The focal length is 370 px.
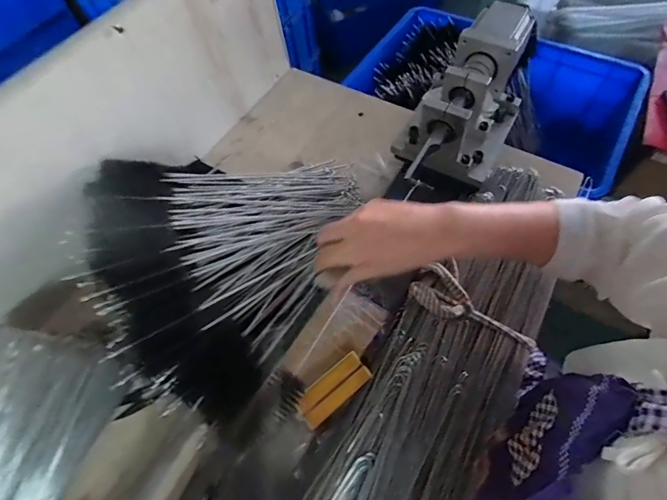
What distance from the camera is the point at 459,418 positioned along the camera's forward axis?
441 millimetres

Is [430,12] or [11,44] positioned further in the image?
[11,44]

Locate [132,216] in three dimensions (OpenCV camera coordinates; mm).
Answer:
(-225, -40, 437)

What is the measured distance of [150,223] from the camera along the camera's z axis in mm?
440

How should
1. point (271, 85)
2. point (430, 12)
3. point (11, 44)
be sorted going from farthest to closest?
1. point (11, 44)
2. point (430, 12)
3. point (271, 85)

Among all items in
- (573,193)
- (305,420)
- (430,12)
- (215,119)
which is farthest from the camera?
(430,12)

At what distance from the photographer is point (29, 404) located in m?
0.44

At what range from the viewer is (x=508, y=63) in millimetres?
493

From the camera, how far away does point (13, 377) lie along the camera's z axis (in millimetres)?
433

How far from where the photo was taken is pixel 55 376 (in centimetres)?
44.3

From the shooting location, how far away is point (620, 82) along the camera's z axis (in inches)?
29.81

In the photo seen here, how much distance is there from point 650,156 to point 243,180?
0.86 metres

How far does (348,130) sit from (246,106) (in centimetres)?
20.3

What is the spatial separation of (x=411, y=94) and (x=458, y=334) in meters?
0.53

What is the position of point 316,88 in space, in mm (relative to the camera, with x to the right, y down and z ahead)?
(-34, -331, 740)

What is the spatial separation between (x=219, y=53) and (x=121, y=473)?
23.61 inches

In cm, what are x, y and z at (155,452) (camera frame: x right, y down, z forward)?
(-21.5, 24.4, 49.7)

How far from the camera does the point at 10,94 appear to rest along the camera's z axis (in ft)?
1.39

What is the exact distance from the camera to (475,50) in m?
0.49

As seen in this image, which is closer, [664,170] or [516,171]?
[516,171]

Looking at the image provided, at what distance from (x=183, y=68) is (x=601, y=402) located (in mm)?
641

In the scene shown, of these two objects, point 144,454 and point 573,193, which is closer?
point 144,454

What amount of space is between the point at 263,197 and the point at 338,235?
9.13 inches
